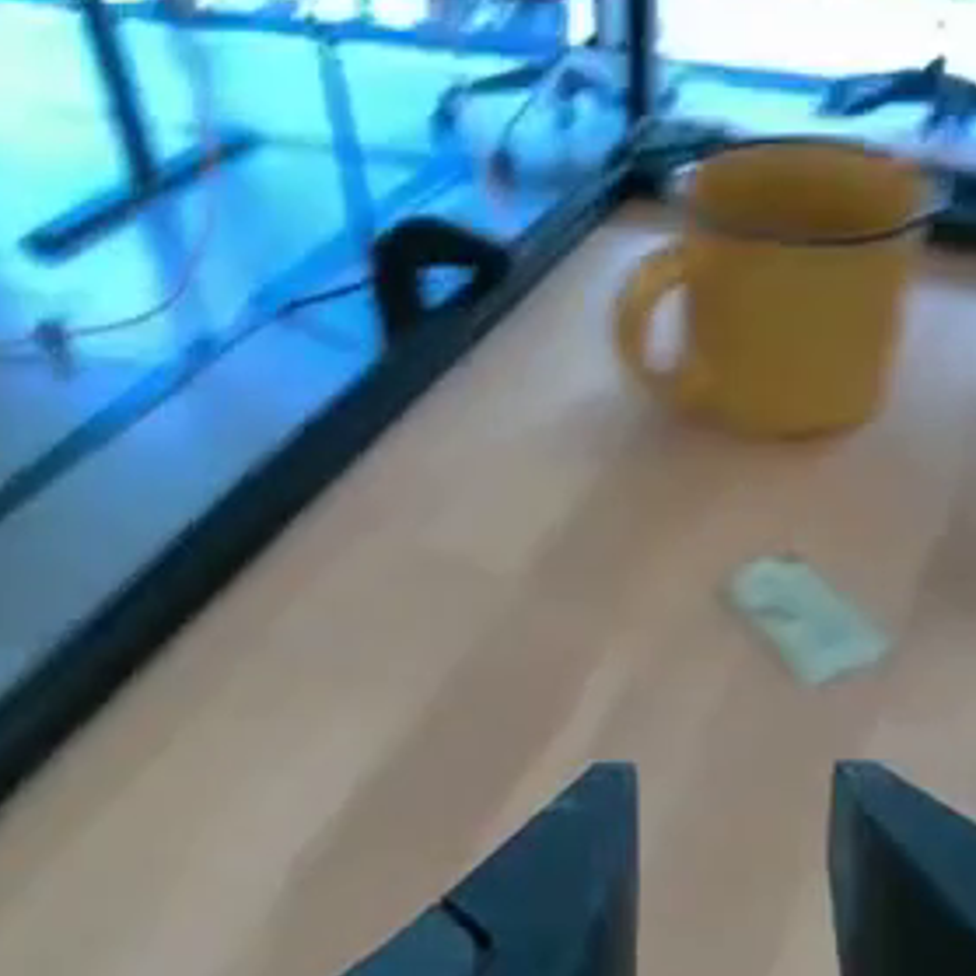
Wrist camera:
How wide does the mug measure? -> ~10.3 cm.
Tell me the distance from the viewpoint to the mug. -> ~44.2 cm.
